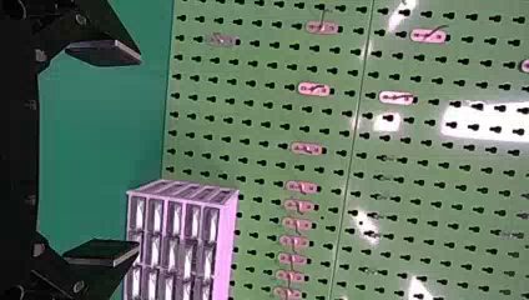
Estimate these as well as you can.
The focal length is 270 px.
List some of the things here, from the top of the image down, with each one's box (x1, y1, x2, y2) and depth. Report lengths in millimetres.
1. green pegboard: [163, 0, 529, 300]; 668 mm
2. pink pegboard hook: [306, 20, 339, 35]; 658 mm
3. pink pegboard hook: [410, 28, 448, 44]; 636 mm
4. pink pegboard hook: [298, 82, 331, 96]; 676 mm
5. pink pegboard hook: [379, 91, 414, 105]; 661 mm
6. pink pegboard hook: [291, 142, 323, 155]; 697 mm
7. pink pegboard hook: [286, 181, 318, 194]; 701 mm
8. pink pegboard hook: [284, 199, 316, 214]; 708 mm
9. pink pegboard hook: [282, 218, 312, 234]; 712 mm
10. pink pegboard hook: [279, 235, 309, 249]; 719 mm
11. pink pegboard hook: [278, 252, 308, 265]; 725 mm
12. pink pegboard hook: [276, 270, 304, 285]; 731 mm

